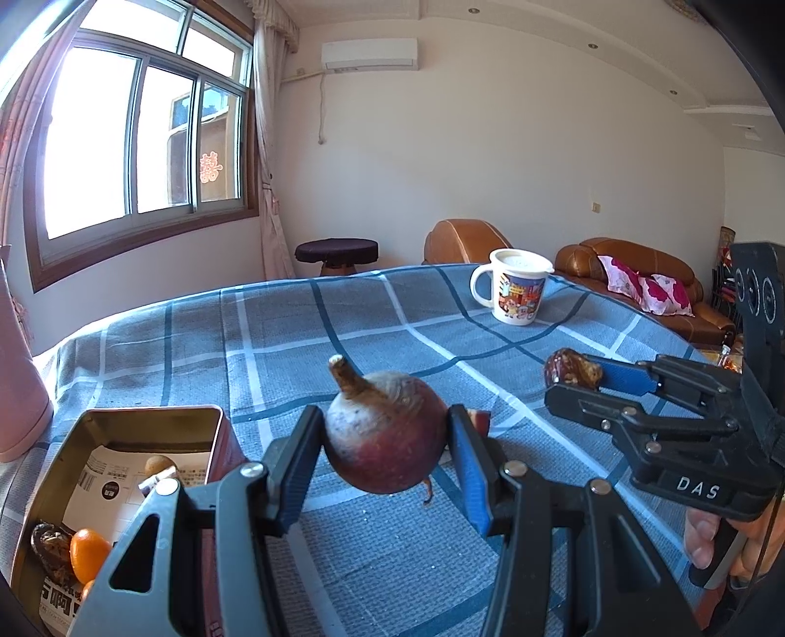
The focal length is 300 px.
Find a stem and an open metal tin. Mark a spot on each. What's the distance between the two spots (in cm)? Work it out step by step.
Stem: pixel (348, 379), depth ≈ 10.1 cm
Open metal tin: pixel (143, 421), depth ≈ 16.9 cm
Gap in the image plane ≈ 18.0 cm
Depth gap = 16.9 − 10.1 = 6.8 cm
Total distance = √(gap in the image plane² + depth gap²) = √(18.0² + 6.8²) = 19.2 cm
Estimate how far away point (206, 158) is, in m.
1.506
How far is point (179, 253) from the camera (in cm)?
124.7
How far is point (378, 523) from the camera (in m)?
0.155
